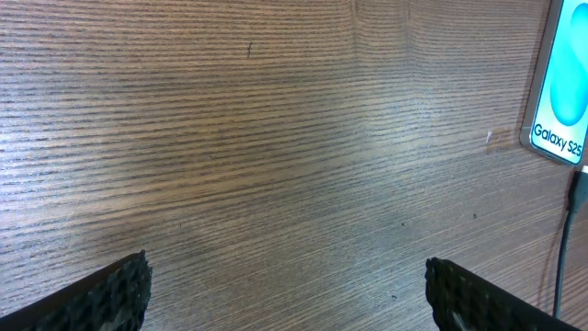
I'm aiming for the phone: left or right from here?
Right, I think.

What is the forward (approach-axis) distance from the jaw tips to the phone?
Close to 140 mm.

